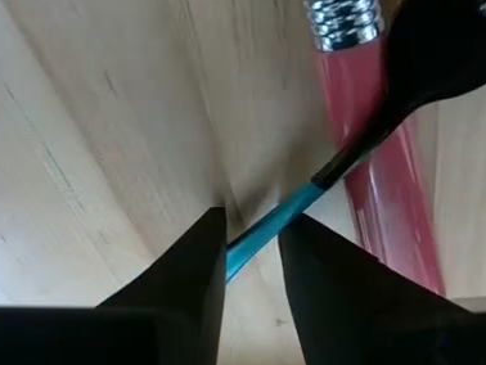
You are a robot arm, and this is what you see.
how do i move the hand so it points straight at the blue-handled fork at pixel x=467, y=19, left/right and up/down -> 1.3 inches to the right, then 2.1 inches up
How do I get my jaws over to the pink-handled utensil at pixel x=378, y=160? Need all three directions. -> 1.0 inches to the right, then 0.9 inches up, then 0.5 inches back
I want to know how far the blue-handled fork at pixel x=467, y=19 is from the camera. -> 2.8 inches
